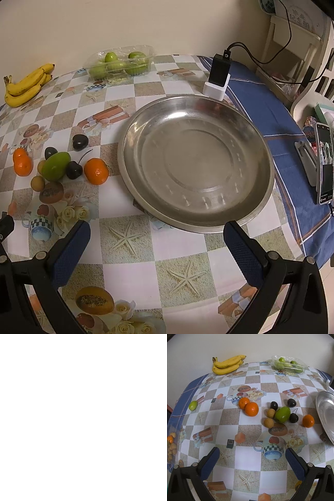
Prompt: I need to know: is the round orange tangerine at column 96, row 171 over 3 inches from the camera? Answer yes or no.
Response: yes

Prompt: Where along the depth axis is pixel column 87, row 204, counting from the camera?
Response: 7.8 inches

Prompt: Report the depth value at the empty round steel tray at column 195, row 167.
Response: 9.3 inches

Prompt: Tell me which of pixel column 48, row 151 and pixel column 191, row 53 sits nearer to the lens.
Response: pixel column 48, row 151

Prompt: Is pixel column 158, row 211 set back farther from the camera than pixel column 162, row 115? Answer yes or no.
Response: no

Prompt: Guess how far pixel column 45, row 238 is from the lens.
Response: 6.4 inches

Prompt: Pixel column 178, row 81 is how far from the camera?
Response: 14.0 inches

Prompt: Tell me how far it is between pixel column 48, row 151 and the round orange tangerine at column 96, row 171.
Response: 4.7 inches

